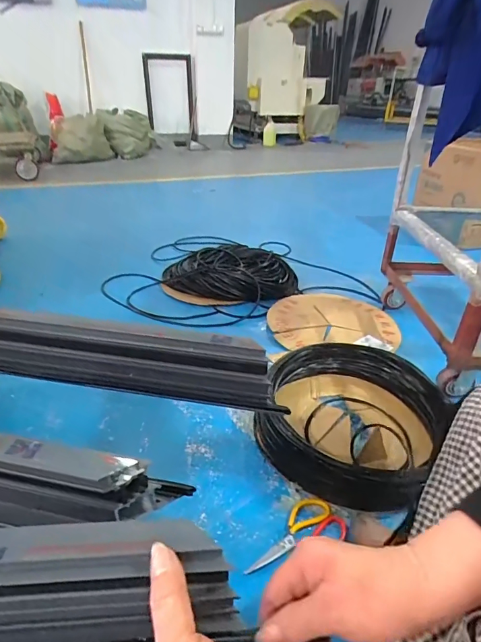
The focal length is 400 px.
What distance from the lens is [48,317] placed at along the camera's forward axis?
480 mm

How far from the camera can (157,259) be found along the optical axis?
1962 millimetres

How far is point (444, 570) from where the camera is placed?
0.820 feet

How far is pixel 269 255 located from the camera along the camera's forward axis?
1.780 m

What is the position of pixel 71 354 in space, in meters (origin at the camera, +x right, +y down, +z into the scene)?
(-0.207, 0.041, 0.489)

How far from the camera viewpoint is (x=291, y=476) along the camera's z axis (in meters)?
0.875

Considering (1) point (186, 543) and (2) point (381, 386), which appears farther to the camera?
(2) point (381, 386)

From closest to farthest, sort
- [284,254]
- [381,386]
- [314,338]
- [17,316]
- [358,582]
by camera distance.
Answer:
[358,582] → [17,316] → [381,386] → [314,338] → [284,254]

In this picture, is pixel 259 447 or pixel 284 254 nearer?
pixel 259 447

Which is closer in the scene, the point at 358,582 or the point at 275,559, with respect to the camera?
the point at 358,582

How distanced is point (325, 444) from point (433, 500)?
45.9 cm

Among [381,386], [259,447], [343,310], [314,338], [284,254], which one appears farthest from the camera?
[284,254]

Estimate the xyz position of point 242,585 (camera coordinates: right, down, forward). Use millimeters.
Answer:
(3, 460, 692)

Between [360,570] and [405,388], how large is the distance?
3.002 ft

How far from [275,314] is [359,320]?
0.313 m

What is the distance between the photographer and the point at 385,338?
4.507 feet

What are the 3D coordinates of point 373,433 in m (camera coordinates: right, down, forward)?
(0.304, 0.258, 0.908)

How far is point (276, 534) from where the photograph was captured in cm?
78.1

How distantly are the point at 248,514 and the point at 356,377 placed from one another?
538 millimetres

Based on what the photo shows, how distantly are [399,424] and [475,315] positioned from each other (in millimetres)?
325

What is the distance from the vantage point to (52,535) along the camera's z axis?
0.836 ft

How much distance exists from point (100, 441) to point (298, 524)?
0.500 metres

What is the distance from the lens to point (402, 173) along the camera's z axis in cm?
130.1
